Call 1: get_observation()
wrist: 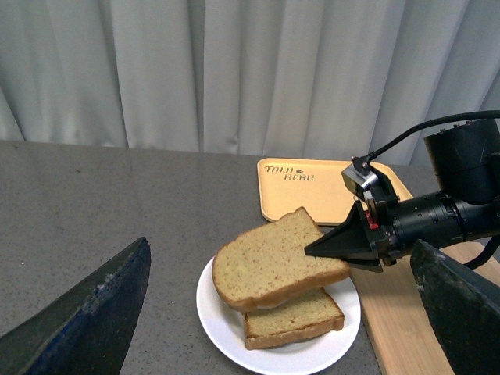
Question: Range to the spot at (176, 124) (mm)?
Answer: The camera is 720 millimetres from the spot at (176, 124).

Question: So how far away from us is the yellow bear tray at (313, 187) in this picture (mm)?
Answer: Its depth is about 647 millimetres.

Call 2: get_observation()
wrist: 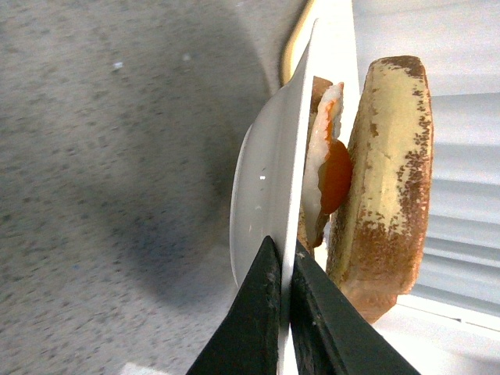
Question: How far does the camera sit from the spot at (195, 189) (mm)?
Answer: Maybe 186 millimetres.

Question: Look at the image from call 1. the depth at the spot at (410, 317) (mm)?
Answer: Around 382 millimetres.

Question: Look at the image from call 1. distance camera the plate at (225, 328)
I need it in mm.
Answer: The camera is 340 millimetres from the plate at (225, 328).

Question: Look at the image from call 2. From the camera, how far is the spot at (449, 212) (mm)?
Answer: About 743 millimetres from the camera.

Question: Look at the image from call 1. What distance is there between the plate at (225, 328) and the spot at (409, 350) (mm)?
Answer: Looks like 207 millimetres.

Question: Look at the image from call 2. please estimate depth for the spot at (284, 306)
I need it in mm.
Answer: About 82 millimetres from the camera.

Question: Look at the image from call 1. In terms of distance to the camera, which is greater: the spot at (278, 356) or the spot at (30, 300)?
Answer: The spot at (30, 300) is the more distant one.

